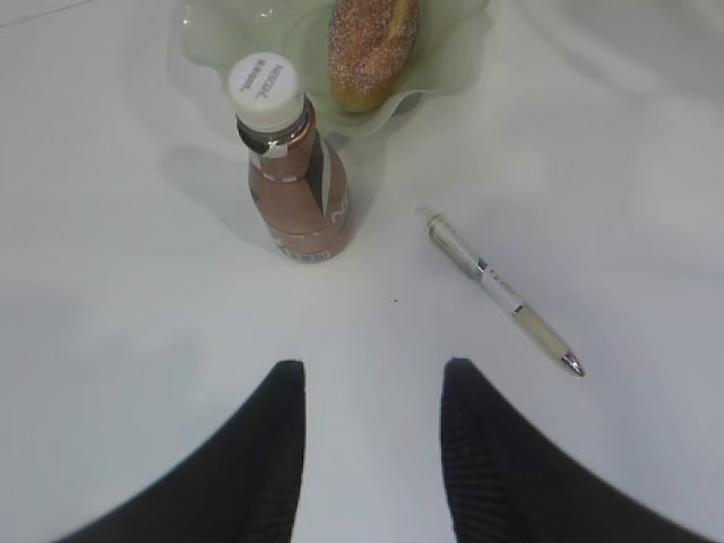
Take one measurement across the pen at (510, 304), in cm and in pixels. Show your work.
Physical size ≈ 15.0 cm
Edge pixels: (418, 209), (581, 376)
Size in the image = √((581 - 418)² + (376 - 209)²) = 233 px
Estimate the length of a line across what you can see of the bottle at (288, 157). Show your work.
Physical size ≈ 4.5 cm
Edge pixels: (249, 177), (323, 140)
Size in the image = √((323 - 249)² + (177 - 140)²) = 83 px
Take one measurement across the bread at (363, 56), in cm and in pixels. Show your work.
Physical size ≈ 5.5 cm
Edge pixels: (328, 56), (407, 56)
Size in the image = 407 - 328 = 79 px
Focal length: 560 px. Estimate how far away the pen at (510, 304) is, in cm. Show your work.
Depth = focal length × physical size / size in the image = 560 × 15.0 / 233 = 36.1 cm
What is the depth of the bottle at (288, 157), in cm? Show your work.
Depth = focal length × physical size / size in the image = 560 × 4.5 / 83 = 30.4 cm
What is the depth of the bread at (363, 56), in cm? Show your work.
Depth = focal length × physical size / size in the image = 560 × 5.5 / 79 = 39.0 cm
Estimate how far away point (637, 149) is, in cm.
39.8
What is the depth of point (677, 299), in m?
0.358
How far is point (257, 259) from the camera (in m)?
0.386
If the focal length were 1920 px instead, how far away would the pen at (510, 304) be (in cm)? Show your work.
Depth = focal length × physical size / size in the image = 1920 × 15.0 / 233 = 123.6 cm
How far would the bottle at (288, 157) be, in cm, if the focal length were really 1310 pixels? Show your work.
Depth = focal length × physical size / size in the image = 1310 × 4.5 / 83 = 71.0 cm
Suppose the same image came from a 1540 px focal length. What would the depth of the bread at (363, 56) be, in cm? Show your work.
Depth = focal length × physical size / size in the image = 1540 × 5.5 / 79 = 107.2 cm
